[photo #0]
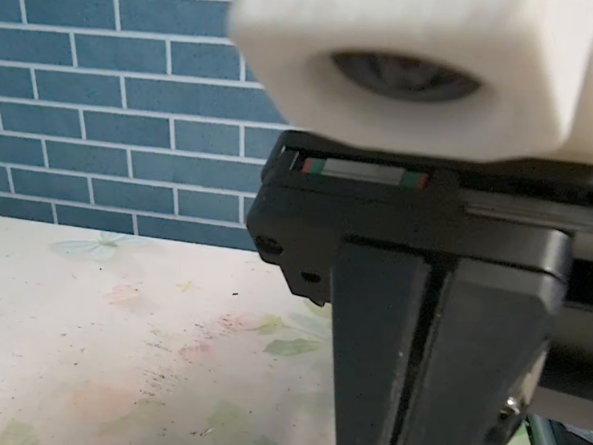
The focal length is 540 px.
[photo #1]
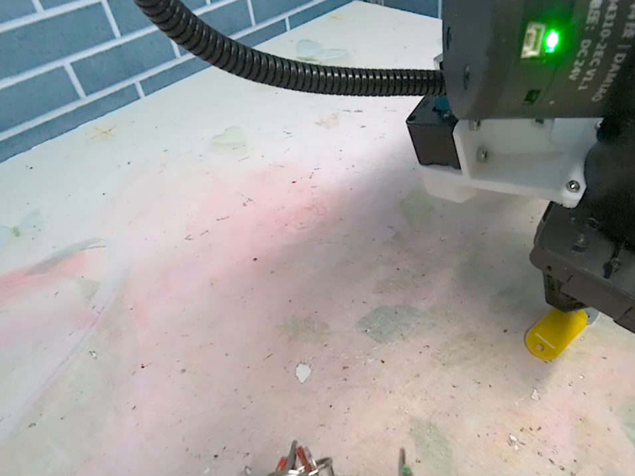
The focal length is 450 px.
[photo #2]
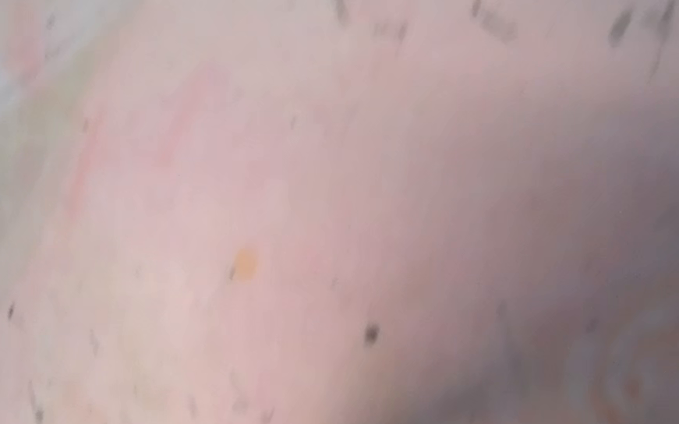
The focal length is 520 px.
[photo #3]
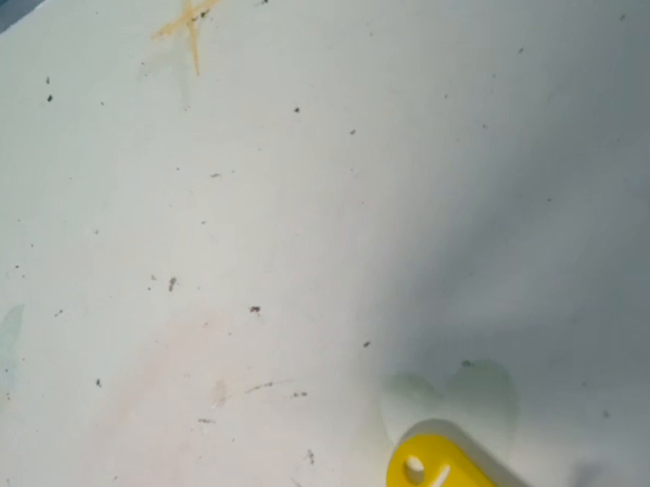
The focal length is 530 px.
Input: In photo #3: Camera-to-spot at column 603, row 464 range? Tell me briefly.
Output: Somewhere near 9.4 centimetres.
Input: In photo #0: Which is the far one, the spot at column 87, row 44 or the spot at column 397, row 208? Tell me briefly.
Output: The spot at column 87, row 44, by depth.
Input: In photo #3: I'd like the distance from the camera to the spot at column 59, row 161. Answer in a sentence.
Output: The depth is 21.9 centimetres.
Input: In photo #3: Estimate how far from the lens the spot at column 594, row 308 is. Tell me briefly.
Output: 9.7 centimetres.
